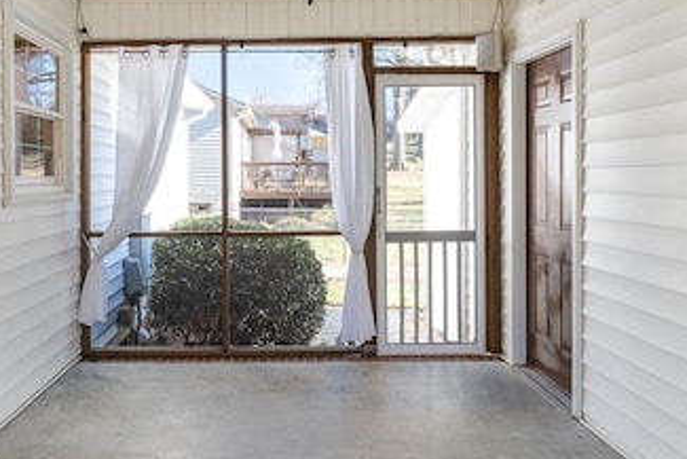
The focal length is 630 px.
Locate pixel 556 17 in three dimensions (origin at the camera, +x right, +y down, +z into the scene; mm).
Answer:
(1199, -1211, 3591)

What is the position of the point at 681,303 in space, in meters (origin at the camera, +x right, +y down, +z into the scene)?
(1.31, 0.27, 2.65)

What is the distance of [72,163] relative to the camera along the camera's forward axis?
4128 mm

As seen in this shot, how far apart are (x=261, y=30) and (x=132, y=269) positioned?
1942mm

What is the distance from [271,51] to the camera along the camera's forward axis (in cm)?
437

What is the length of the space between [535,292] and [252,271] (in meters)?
1.92

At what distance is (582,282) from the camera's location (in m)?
3.47

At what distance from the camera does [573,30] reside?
11.0 ft

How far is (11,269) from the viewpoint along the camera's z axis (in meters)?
3.26

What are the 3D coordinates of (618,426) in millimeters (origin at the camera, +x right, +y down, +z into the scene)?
(1266, 898, 3188)

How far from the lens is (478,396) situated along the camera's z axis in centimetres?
389

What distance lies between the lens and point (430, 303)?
4.67 metres

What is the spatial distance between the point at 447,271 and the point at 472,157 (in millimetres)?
836

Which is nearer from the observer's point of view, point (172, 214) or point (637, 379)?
point (637, 379)

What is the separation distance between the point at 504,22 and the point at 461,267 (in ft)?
5.73

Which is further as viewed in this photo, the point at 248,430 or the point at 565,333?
the point at 565,333

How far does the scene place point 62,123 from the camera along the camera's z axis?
4.01 m

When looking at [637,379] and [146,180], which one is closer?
[637,379]

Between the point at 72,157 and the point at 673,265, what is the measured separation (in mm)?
3531

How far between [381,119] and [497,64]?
2.87ft

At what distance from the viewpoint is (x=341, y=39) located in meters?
4.35
